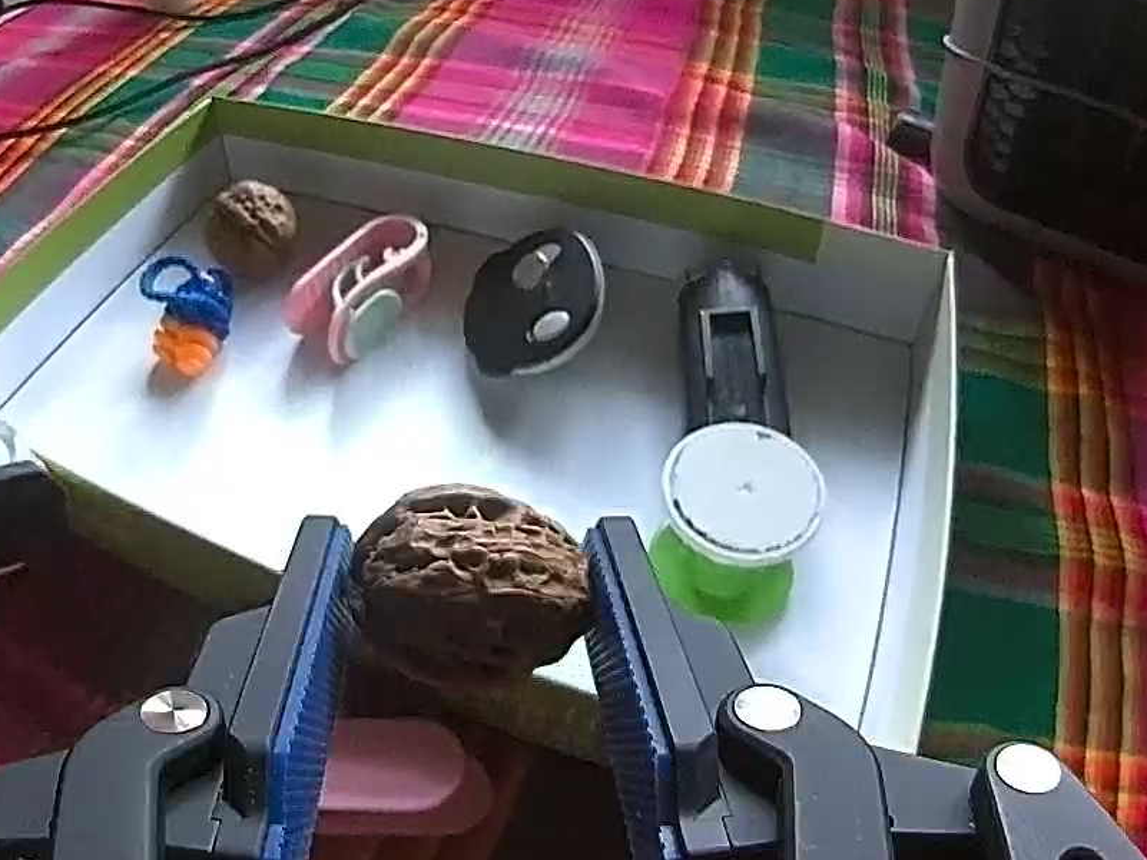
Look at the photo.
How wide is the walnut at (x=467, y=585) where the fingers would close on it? roughly 3.0cm
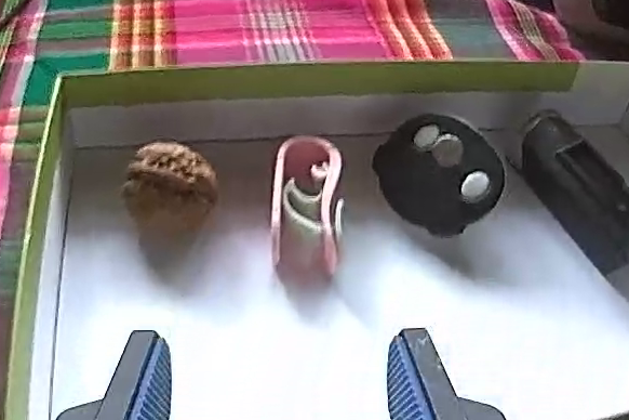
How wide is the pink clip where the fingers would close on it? roughly 2.2cm
